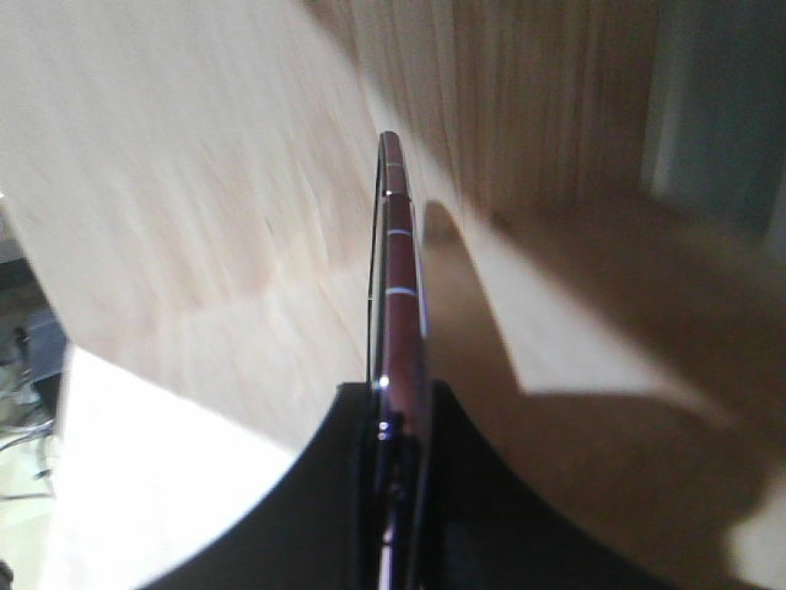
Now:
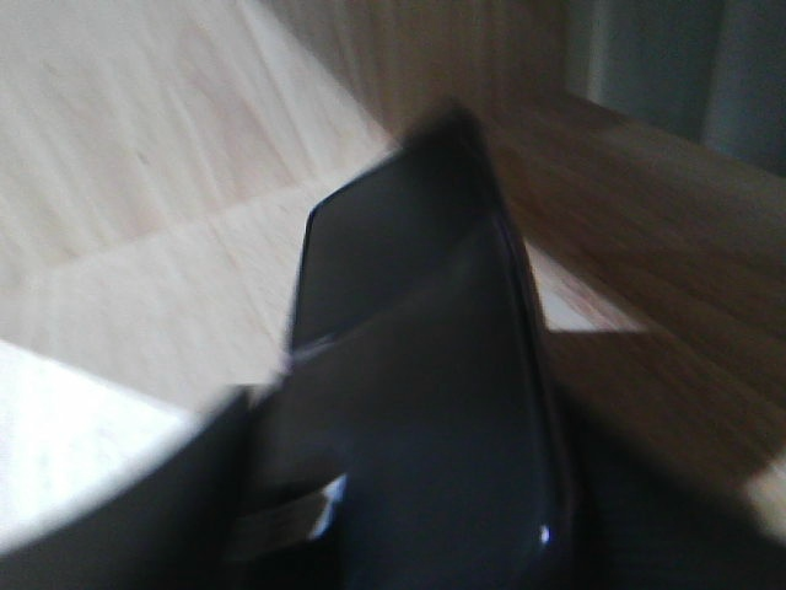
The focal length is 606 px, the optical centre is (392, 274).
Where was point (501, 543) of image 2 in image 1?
on the gripper
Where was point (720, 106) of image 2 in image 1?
[785, 197]
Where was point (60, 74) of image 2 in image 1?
[215, 154]
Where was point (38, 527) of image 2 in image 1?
[195, 555]
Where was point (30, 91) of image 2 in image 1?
[188, 168]
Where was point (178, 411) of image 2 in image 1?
hidden
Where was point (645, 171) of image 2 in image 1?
[720, 261]
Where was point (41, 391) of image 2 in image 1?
[181, 430]
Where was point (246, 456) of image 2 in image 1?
on the gripper
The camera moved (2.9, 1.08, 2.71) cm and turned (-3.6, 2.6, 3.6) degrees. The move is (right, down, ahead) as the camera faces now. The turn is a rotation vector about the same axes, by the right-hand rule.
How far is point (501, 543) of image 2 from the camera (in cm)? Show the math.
Same point in image 1: it moves with the camera, so can't triangulate
Depth by eye ≈ 8.4 cm
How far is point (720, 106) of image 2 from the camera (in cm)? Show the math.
Same point in image 1: (785, 197)
Lens distortion: small
Corrected for the turn = (785, 197) rotated by (3.6, -2.6, -3.6) degrees = (744, 137)
Disparity in y = 137 - 106 = 31 px
Pixels from centre = 137 - 274 = -137 px
Depth = (focal length × move down - pixels from centre × move ahead) / disparity = (606 × 1.08 - (-137) × 2.71) / 31 = (654.48 - (-371.27)) / 31 = 1025.75 / 31 = 33.1 cm
